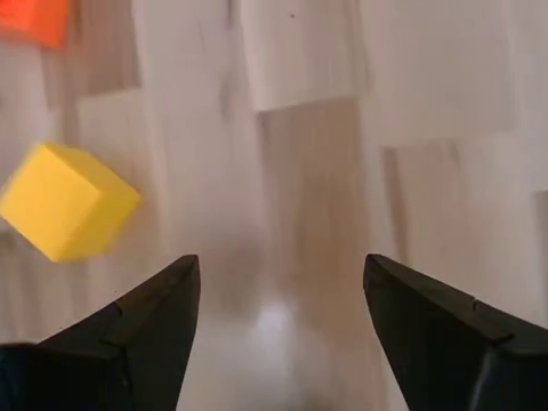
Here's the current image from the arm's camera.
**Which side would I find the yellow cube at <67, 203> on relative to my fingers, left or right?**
left

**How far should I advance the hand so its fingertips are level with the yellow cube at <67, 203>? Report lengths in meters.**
0.019

